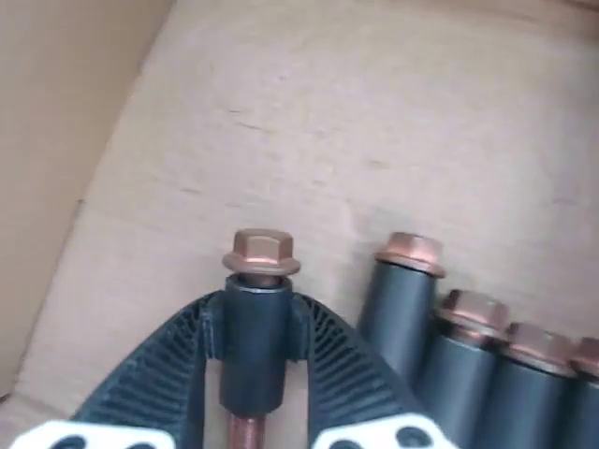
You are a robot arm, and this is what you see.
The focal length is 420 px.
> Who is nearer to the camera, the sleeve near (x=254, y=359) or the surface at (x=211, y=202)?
The sleeve near (x=254, y=359)
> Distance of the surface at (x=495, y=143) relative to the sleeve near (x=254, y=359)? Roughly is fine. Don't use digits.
Eleven centimetres
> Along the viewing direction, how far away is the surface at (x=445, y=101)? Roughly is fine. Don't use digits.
Fifteen centimetres
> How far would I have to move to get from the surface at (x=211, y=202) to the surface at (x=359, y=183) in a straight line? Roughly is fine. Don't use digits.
Five centimetres
